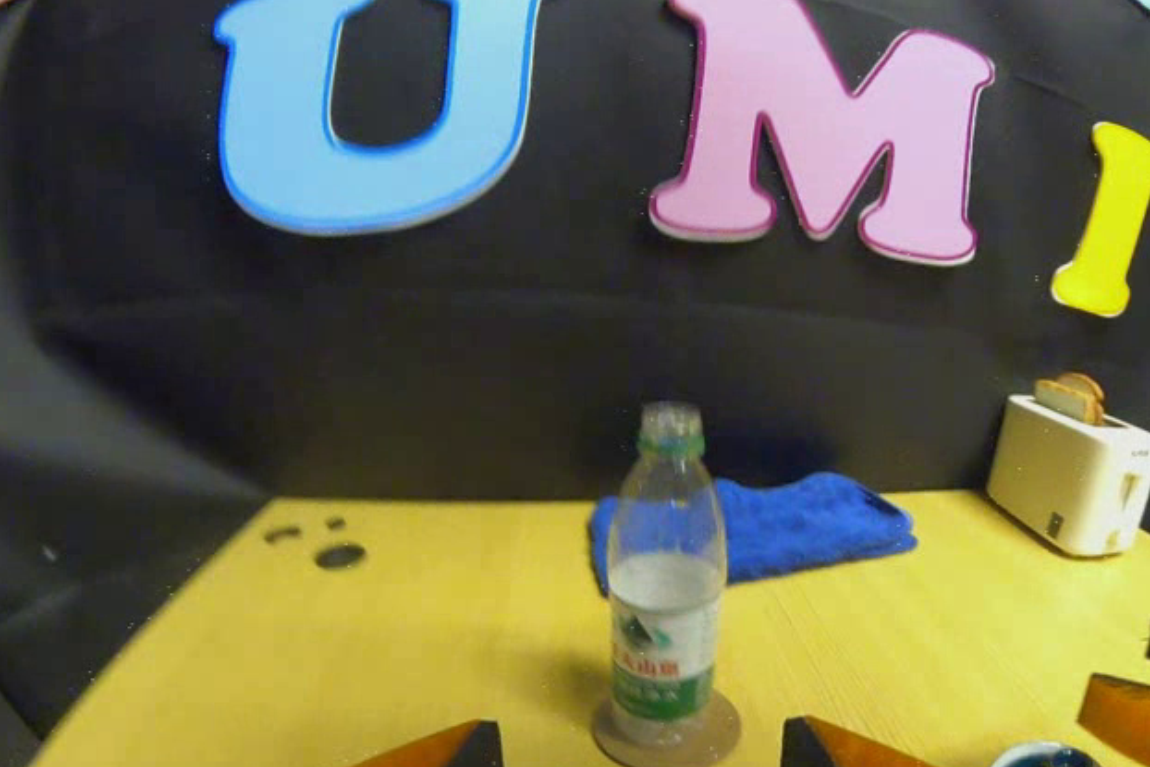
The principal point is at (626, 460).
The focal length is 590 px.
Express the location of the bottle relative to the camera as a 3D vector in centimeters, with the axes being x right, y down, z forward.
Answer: (1.7, 4.8, 28.3)
